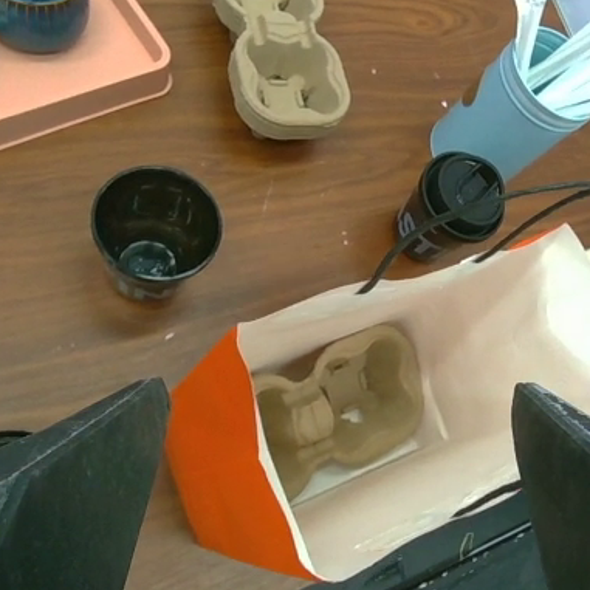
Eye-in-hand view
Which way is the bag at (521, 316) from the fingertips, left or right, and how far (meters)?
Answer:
0.108 m right.
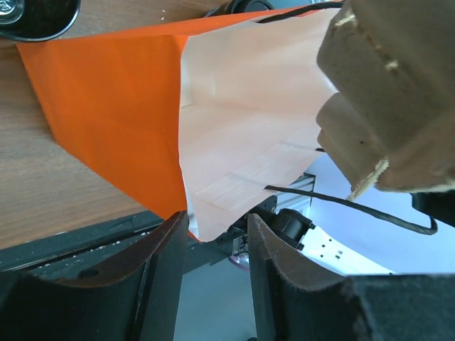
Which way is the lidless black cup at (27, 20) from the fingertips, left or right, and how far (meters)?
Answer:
0.188 m left.
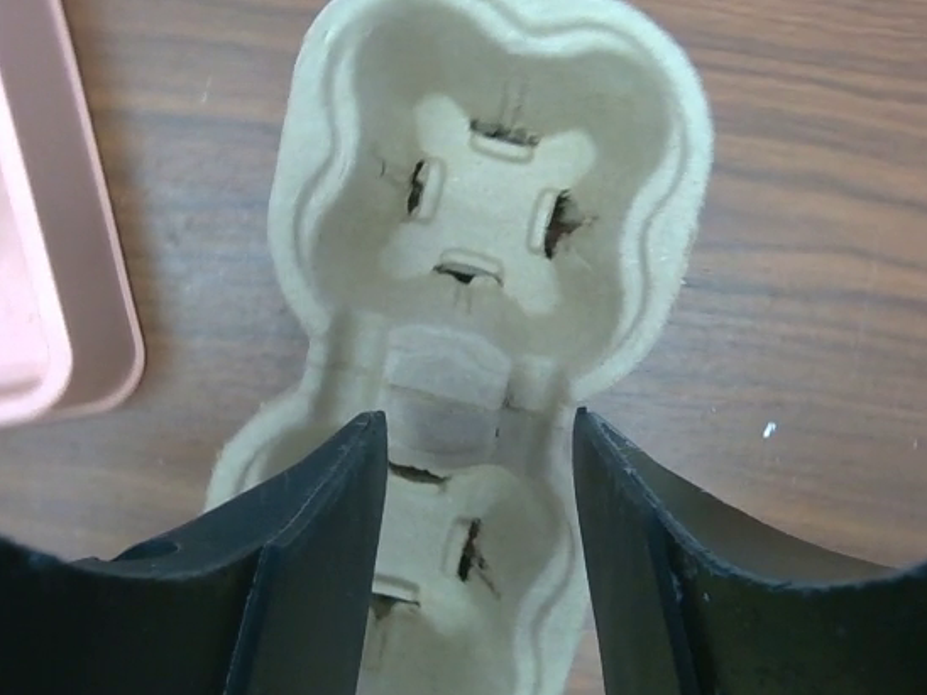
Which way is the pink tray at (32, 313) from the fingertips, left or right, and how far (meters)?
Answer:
0.148 m left.
